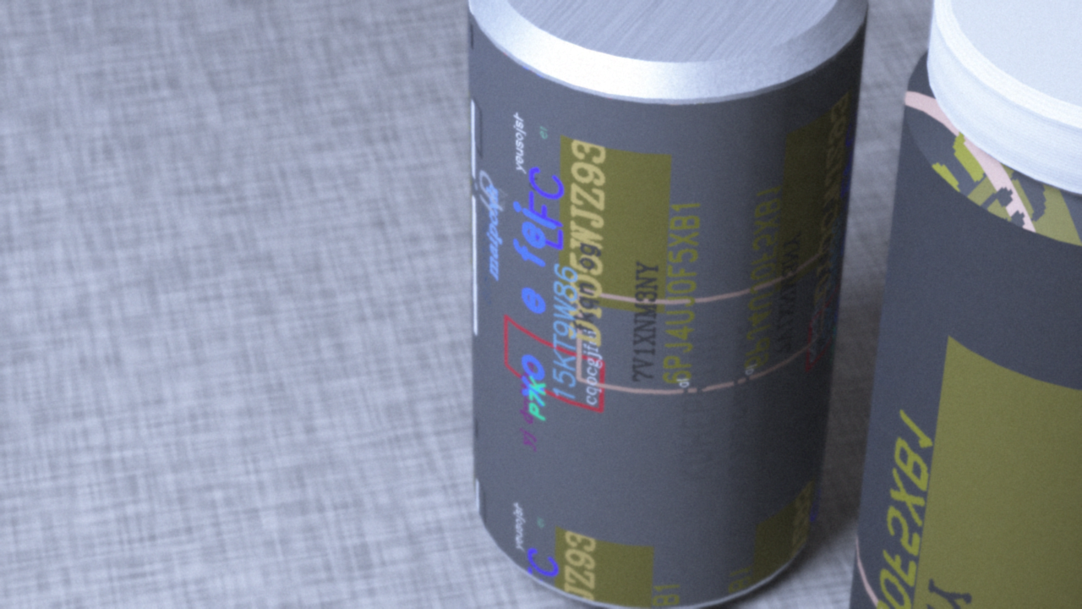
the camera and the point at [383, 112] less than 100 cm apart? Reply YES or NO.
YES

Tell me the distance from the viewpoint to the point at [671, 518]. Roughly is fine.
48 cm

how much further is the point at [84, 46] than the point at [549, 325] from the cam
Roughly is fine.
18 cm

